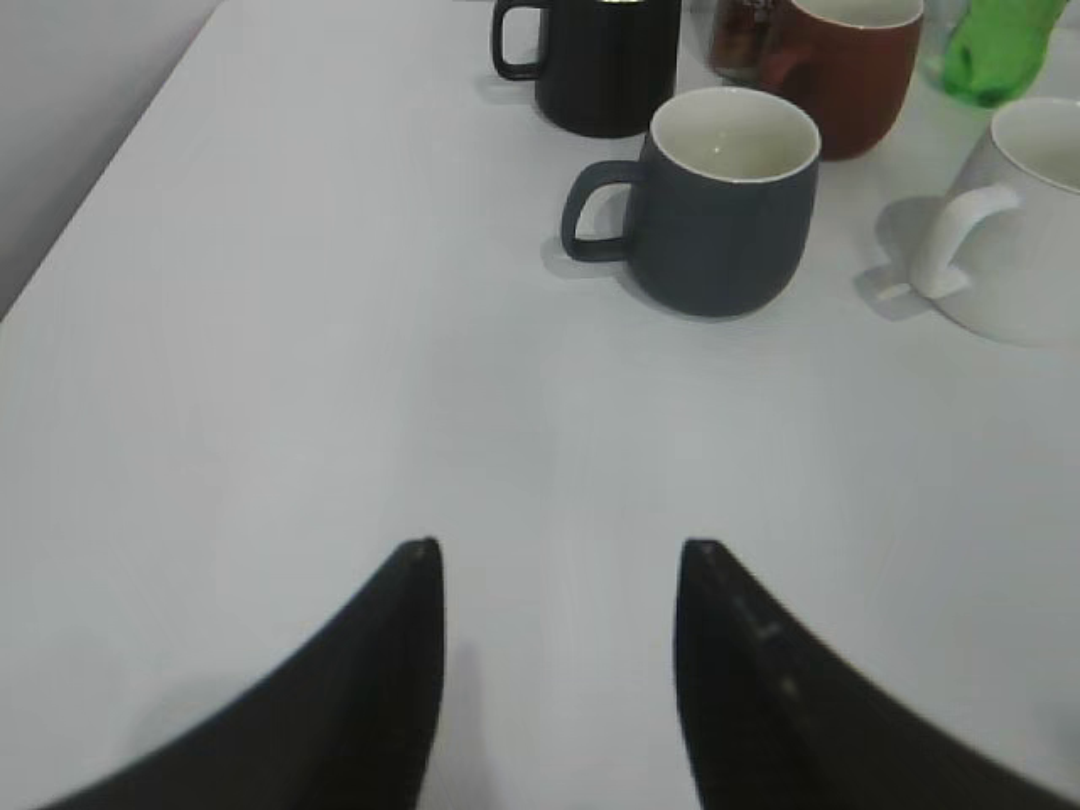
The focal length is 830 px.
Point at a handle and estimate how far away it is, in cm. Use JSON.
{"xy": [935, 277], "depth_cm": 39.4}
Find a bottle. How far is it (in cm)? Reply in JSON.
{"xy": [996, 54], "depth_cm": 53.8}
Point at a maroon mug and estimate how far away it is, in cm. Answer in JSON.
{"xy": [837, 58], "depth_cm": 46.3}
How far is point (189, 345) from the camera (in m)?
0.395
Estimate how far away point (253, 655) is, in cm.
29.5
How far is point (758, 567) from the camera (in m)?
0.323
